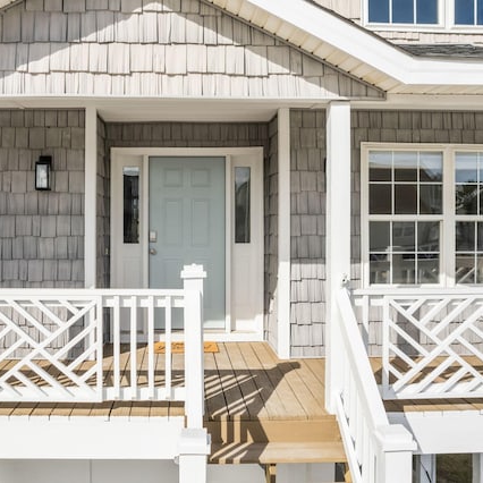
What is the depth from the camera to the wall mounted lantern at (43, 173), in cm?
494.1
